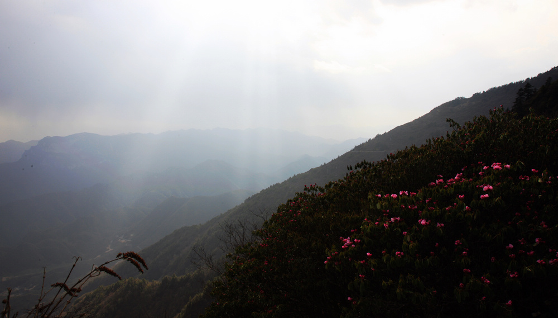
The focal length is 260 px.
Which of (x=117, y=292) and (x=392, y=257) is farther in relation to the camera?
(x=117, y=292)

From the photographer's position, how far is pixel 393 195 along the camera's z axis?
708cm

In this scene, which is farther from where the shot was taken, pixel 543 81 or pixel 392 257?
pixel 543 81

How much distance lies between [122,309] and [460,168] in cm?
6143

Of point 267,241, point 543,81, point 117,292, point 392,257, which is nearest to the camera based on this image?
point 392,257

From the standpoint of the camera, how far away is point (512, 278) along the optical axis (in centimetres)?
494

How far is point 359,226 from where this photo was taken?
8016 millimetres

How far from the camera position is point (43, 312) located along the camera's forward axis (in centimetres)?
302

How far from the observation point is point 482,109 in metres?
77.5

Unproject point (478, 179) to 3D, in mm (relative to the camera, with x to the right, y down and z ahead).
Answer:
(5880, 609, 7652)

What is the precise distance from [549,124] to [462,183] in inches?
210

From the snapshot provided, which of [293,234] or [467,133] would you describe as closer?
[293,234]

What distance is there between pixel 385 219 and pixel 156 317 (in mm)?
52863

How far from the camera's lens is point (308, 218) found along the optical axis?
9.48 m

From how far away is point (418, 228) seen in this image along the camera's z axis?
242 inches

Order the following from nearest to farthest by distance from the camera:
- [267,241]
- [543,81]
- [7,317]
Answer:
1. [7,317]
2. [267,241]
3. [543,81]

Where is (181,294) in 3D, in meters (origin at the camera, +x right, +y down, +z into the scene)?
(-19.22, 26.77, 51.25)

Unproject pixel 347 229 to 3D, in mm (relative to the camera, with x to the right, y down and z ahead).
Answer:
(2145, 2207, 8148)

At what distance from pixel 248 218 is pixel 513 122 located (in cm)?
7302

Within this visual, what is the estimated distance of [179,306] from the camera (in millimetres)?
48750

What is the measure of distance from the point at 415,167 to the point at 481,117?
493 centimetres

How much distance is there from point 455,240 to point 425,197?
1.35 metres

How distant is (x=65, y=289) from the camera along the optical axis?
2916 mm
